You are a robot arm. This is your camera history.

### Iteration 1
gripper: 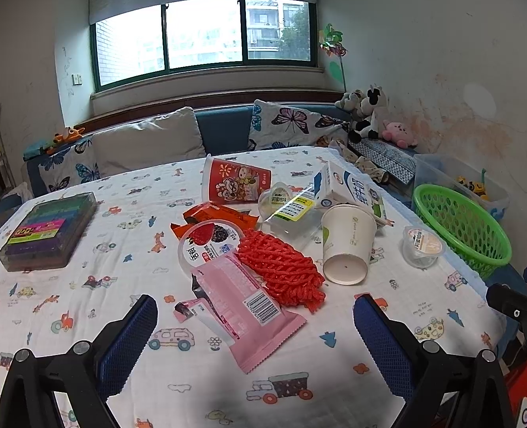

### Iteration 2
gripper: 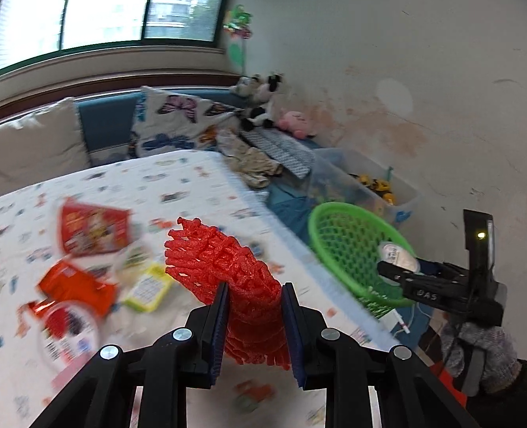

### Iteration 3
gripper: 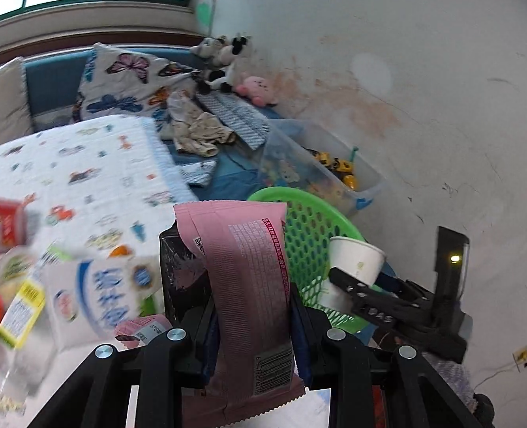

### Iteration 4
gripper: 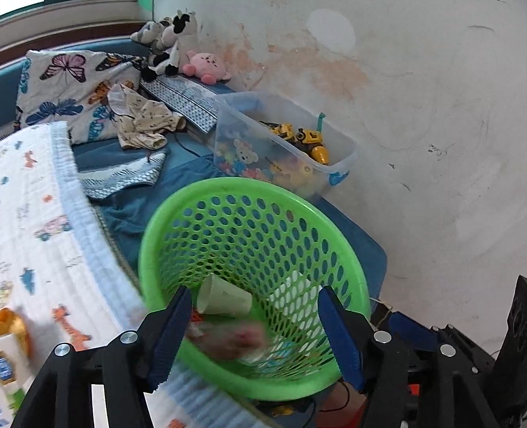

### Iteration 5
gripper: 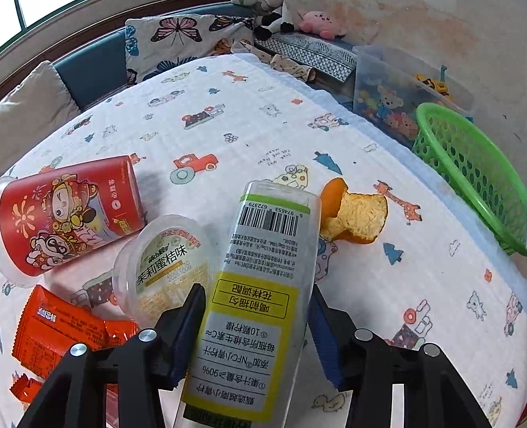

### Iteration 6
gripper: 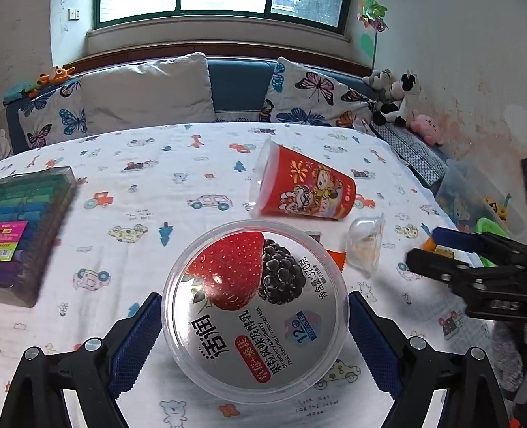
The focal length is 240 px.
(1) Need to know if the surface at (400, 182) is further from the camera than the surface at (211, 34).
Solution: no
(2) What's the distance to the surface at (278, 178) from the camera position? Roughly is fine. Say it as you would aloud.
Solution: ten inches
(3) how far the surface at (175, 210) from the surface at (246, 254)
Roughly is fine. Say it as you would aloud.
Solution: eight inches
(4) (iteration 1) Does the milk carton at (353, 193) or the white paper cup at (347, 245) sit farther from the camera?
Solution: the milk carton
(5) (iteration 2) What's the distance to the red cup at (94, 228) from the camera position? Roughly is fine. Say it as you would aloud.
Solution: ten inches
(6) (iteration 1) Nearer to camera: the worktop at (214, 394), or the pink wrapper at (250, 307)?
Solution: the worktop
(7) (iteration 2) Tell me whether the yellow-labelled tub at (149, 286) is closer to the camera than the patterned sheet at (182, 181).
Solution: yes
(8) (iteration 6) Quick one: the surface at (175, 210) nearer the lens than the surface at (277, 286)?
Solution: no
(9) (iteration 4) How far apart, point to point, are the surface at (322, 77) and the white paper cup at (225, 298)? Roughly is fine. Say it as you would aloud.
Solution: thirty-one inches
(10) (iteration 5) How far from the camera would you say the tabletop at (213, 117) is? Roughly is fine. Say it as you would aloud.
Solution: ten inches
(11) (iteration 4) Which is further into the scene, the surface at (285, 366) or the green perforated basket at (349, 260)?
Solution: the green perforated basket at (349, 260)
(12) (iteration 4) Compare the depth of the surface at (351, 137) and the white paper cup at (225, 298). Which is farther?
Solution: the surface at (351, 137)
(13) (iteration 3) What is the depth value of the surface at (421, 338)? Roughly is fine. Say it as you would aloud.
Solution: six inches
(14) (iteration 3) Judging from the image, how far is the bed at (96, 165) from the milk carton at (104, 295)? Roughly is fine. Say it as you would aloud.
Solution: eleven inches
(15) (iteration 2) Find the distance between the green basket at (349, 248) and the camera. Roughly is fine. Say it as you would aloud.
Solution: twenty-three inches
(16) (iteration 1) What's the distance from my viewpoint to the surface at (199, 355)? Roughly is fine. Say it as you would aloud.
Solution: eight inches
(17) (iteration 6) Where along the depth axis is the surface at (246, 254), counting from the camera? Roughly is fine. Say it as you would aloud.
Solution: four inches
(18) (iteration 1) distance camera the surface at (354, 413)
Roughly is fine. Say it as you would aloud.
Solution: six inches
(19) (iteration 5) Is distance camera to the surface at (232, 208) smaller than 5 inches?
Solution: no
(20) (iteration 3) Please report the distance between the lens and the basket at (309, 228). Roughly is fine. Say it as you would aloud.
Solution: nineteen inches
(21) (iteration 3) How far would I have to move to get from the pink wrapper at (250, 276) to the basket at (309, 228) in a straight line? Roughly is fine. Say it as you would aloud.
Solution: sixteen inches
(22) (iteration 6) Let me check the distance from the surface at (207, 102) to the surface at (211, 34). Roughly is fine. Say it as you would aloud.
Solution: thirty-five inches
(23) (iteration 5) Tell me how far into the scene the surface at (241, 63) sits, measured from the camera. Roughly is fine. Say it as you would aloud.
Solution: fourteen inches
